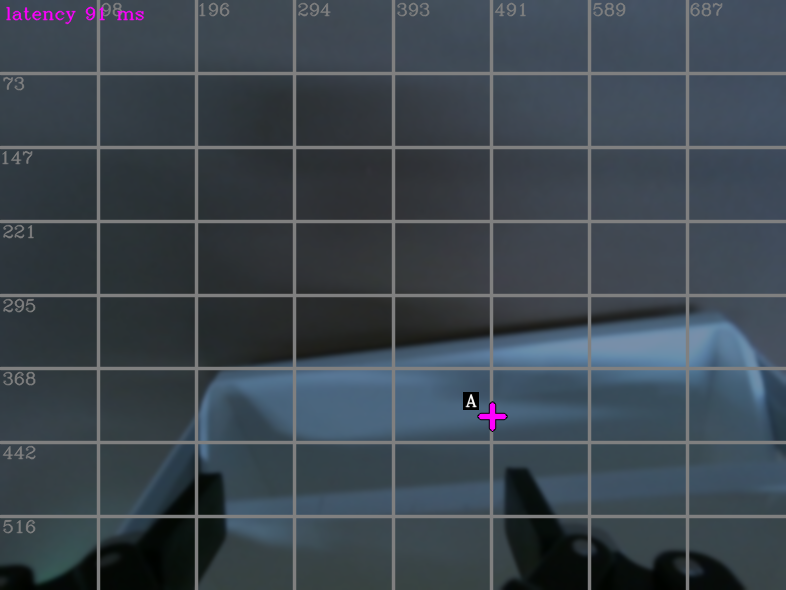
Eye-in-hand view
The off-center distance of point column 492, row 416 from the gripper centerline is 5.9 cm to the right.
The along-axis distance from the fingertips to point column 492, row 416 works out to 7.9 cm.
